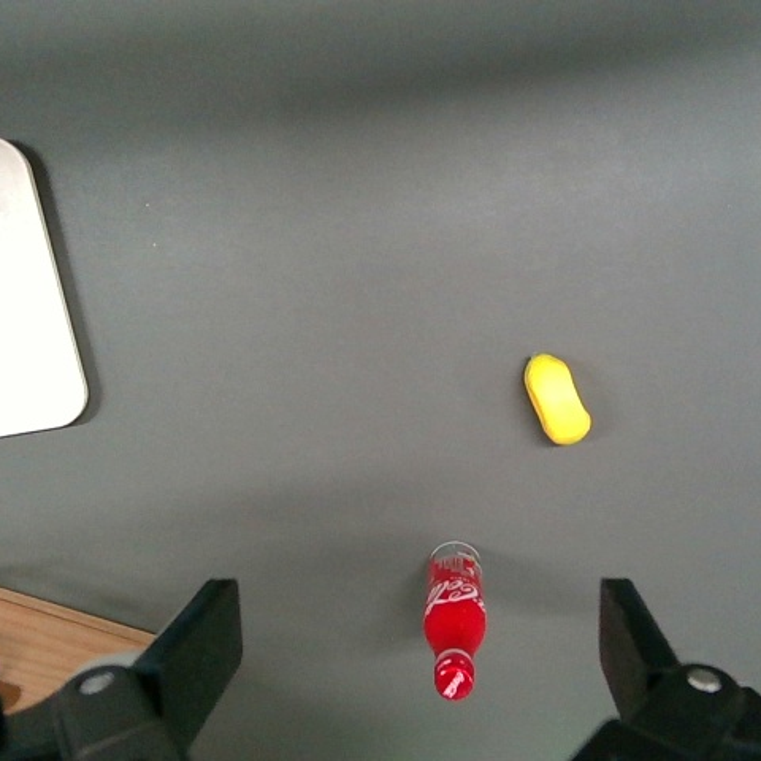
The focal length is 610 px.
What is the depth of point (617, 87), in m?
0.54
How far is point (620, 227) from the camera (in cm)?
56.2
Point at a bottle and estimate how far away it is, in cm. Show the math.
Position in the image: (455, 609)
Opposite edges: (424, 620), (485, 620)
Apparent size = 485 − 424 = 61 px
Real size ≈ 5.1 cm
Depth = focal length × real size ÷ apparent size = 610 × 5.1 ÷ 61 = 51.0 cm
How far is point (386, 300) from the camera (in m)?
0.57
